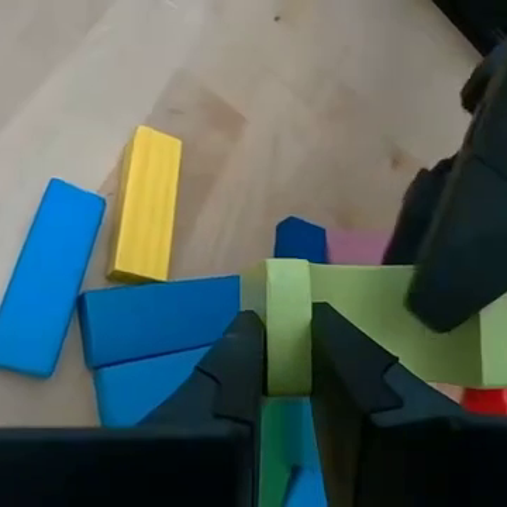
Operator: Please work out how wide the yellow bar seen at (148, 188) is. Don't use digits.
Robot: Twenty-four millimetres.
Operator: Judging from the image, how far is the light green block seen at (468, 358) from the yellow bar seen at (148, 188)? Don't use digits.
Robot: One hundred forty-six millimetres.
